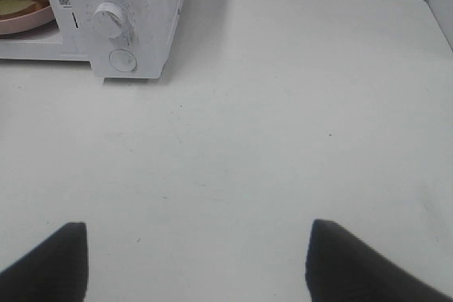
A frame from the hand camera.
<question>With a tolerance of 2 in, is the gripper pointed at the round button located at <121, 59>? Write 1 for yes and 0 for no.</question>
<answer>0</answer>
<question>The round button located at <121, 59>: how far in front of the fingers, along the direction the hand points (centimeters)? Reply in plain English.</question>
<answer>The approach depth from the fingertips to the round button located at <121, 59> is about 42.6 cm.</answer>
